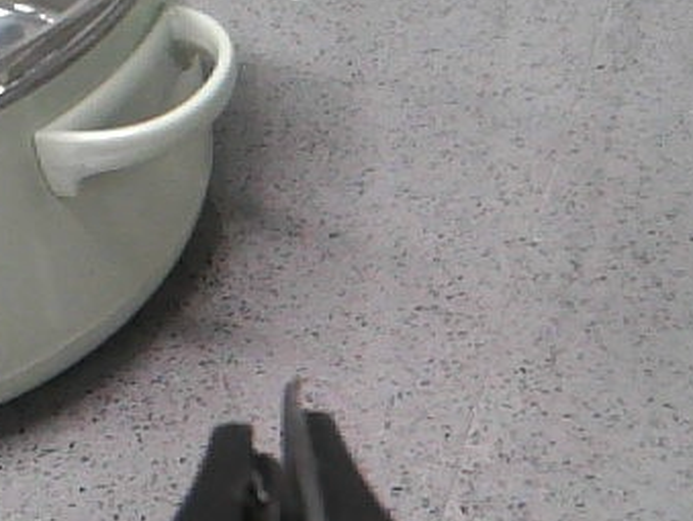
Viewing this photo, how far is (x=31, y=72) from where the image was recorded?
0.265 meters

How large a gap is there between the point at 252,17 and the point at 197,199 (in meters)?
0.187

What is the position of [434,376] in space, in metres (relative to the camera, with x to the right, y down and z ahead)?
(0.031, 0.042, 0.370)

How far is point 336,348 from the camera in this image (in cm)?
37.8

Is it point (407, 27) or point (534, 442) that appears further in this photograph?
point (407, 27)

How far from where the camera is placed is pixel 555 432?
1.164ft

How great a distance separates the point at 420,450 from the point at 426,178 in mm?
136

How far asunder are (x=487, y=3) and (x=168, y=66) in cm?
26.4

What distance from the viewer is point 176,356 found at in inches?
14.77

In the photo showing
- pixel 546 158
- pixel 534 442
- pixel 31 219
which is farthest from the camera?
pixel 546 158

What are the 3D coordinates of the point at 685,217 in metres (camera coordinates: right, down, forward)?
(0.137, -0.018, 0.425)

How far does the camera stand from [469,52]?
0.503 metres

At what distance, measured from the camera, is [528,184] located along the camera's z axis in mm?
438

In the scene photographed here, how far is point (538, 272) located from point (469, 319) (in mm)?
37

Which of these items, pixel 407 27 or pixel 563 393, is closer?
pixel 563 393

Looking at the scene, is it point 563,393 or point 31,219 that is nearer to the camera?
point 31,219

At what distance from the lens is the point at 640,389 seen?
367 millimetres

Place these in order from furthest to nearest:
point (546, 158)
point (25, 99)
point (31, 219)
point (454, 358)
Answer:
point (546, 158) → point (454, 358) → point (31, 219) → point (25, 99)

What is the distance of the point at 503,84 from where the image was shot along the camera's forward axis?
0.485 m

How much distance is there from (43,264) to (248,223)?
131mm

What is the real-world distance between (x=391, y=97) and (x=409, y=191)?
0.065 meters

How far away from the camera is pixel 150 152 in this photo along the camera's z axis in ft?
0.911

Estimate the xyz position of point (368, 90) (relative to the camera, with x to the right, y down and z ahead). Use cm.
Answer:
(1.1, -8.2, 48.4)
